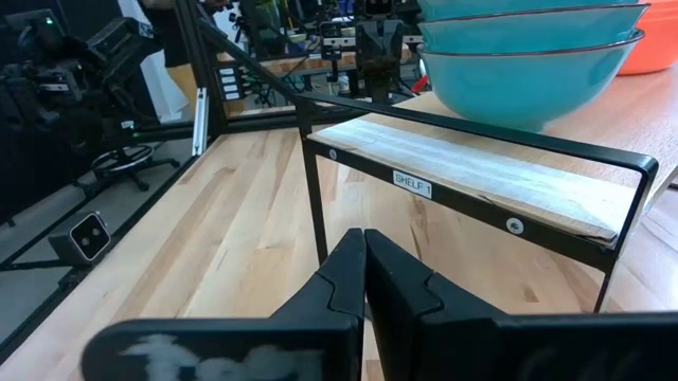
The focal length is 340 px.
Which one is closer to the lens, the point at (251, 64) or the point at (495, 209), in this image?
=> The point at (495, 209).
Next, the distance between the point at (83, 344) and the point at (573, 76). [m]
=> ~0.416 m.
Give the 3D distance separating the point at (194, 284) and the point at (481, 74). [m]
=> ~0.318 m.
For this image, determine the depth of the point at (573, 76). [m]
=> ~0.188 m.
0.12 m: is the point at (83, 344) farther than that from the camera? True or false?
=> True.
Estimate depth: the point at (194, 284). [m]
=> ~0.348 m.
